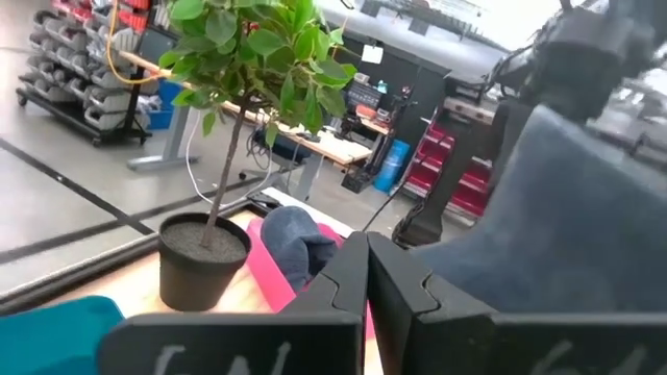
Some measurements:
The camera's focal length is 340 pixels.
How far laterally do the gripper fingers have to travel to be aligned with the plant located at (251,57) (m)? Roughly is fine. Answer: Maybe 0.09 m to the left.
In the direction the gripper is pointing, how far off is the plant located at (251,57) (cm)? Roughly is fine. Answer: The plant located at (251,57) is 24 cm ahead.
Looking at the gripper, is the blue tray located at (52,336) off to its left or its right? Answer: That's left.
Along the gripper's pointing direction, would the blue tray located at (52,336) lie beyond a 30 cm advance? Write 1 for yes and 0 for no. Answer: 0
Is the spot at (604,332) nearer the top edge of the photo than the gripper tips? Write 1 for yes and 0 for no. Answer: 0.
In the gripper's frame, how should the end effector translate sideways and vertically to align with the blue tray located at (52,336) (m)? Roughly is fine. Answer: It's 0.28 m to the left and 0.19 m down in the gripper's frame.
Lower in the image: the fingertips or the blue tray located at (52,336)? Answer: The blue tray located at (52,336) is lower in the image.
